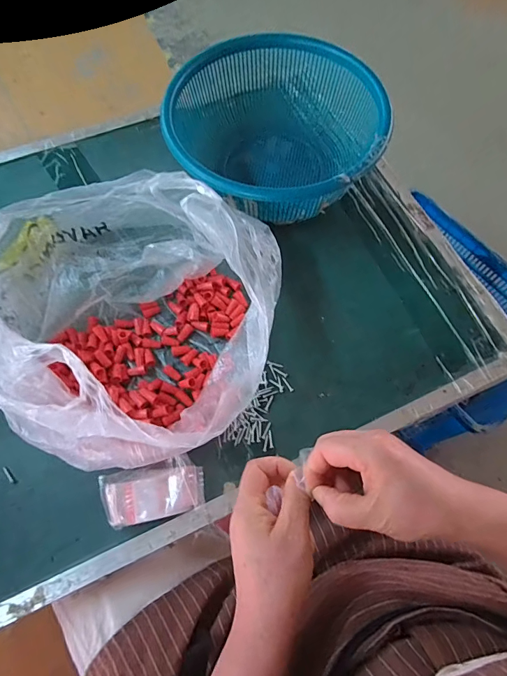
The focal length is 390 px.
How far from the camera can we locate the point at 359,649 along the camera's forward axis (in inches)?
10.96

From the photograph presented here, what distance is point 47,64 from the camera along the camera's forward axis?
183.2 cm

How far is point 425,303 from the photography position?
51.2cm

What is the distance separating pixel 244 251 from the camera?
0.44 metres

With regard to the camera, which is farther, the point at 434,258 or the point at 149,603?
the point at 434,258

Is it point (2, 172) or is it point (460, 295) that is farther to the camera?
point (2, 172)

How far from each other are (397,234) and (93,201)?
0.41 metres

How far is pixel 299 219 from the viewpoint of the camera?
1.745 feet

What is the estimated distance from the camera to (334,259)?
0.53 meters

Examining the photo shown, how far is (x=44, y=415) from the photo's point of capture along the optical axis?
33.7 centimetres

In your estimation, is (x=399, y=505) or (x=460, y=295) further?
(x=460, y=295)

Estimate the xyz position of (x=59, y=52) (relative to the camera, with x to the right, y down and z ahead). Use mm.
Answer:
(-909, -1337, 1838)

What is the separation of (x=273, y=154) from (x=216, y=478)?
474mm

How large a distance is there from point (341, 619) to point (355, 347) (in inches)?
11.26

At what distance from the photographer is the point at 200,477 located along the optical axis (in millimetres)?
426

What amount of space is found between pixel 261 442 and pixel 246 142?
1.474 ft

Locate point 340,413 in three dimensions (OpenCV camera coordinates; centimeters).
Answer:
(10.1, 8.8, 45.9)

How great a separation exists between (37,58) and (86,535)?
2.24 meters

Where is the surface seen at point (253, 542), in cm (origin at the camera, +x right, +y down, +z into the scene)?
(0.0, 15.1, 29.1)

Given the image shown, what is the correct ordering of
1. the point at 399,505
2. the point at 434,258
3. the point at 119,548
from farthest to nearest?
the point at 434,258, the point at 119,548, the point at 399,505

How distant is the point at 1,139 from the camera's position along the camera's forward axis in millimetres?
1731

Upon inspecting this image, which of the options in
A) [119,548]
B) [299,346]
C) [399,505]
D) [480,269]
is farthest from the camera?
[480,269]

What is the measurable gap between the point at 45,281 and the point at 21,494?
237 millimetres
